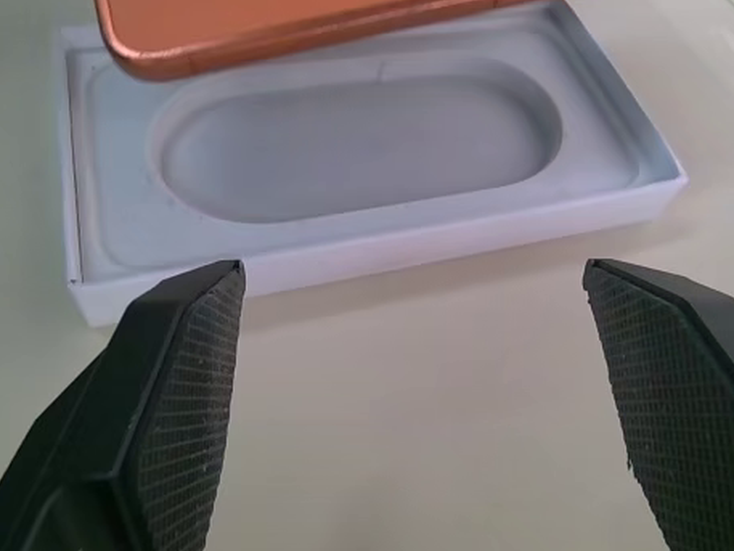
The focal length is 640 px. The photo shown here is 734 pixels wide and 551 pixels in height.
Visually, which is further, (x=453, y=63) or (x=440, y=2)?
(x=453, y=63)

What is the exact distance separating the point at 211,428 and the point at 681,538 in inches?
2.27

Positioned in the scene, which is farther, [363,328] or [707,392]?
[363,328]

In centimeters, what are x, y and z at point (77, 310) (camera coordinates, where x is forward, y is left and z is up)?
(17.0, 7.8, -0.9)

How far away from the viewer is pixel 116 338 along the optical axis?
0.07m

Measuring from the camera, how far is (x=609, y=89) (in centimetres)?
23.3

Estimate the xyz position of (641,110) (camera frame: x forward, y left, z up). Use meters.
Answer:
(0.221, -0.097, 0.059)

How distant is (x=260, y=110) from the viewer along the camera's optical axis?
0.715 ft

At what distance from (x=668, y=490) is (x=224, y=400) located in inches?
2.27

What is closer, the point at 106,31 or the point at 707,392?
the point at 707,392

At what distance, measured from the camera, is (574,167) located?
221mm

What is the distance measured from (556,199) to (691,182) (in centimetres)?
6.1

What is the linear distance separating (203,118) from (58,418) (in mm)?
165

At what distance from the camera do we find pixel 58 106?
7.74 inches

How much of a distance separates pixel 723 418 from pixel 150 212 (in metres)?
0.16

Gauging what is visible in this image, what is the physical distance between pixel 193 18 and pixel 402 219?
0.08 m

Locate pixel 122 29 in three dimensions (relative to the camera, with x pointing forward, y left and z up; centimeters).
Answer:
(14.4, 5.7, 5.7)

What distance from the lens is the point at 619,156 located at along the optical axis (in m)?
0.23

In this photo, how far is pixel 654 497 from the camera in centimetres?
8.2

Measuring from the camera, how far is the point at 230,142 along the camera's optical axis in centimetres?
20.8

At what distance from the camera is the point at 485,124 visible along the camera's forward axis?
232 mm

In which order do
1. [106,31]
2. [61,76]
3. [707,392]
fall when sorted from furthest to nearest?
[61,76], [106,31], [707,392]

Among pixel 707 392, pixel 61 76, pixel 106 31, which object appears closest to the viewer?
pixel 707 392
